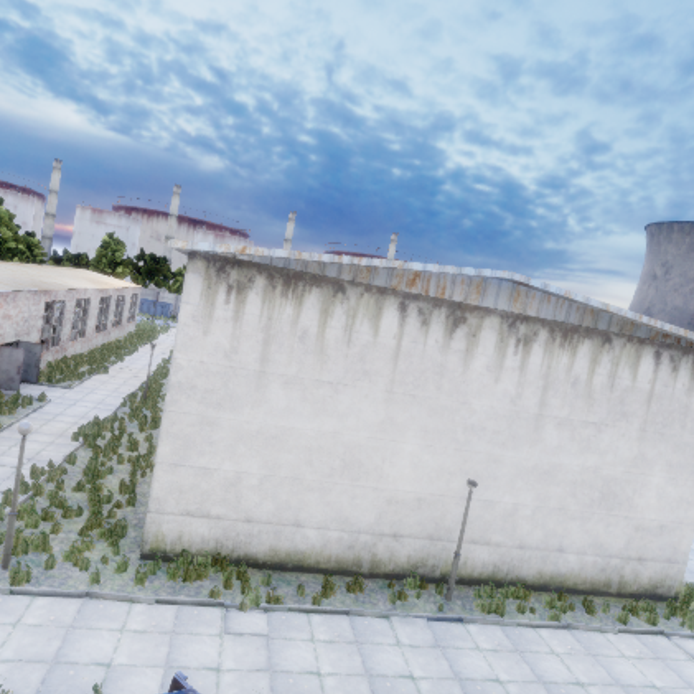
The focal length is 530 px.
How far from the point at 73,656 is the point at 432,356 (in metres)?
10.3

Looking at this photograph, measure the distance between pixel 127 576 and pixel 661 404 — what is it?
1557cm

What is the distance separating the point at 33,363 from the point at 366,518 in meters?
22.5

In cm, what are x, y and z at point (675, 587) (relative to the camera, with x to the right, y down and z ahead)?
(1038, 763, 1679)

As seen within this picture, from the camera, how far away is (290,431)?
45.5 ft

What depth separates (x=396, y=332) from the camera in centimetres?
1411

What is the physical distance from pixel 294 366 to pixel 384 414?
280 cm

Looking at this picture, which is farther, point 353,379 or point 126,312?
point 126,312

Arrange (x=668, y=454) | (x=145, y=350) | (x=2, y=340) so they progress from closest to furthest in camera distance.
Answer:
(x=668, y=454), (x=2, y=340), (x=145, y=350)

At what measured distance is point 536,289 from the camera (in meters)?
14.5

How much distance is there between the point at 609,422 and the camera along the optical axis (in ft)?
51.4

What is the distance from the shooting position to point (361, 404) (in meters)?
14.2

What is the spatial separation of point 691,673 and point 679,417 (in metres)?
6.80

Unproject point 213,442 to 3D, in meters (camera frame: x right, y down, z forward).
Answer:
(-3.43, 2.47, 13.53)

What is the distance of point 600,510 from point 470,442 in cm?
484

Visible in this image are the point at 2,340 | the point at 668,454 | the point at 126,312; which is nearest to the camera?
the point at 668,454

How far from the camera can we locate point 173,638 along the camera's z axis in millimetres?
10884

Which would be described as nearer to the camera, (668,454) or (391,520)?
(391,520)

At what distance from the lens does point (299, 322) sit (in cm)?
1358

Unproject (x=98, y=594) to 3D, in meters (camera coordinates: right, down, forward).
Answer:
(-5.51, 5.48, 11.68)

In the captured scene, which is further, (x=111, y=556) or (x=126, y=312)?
(x=126, y=312)

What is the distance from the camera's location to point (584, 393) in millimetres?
15386

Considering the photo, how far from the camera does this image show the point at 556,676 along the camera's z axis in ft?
39.4
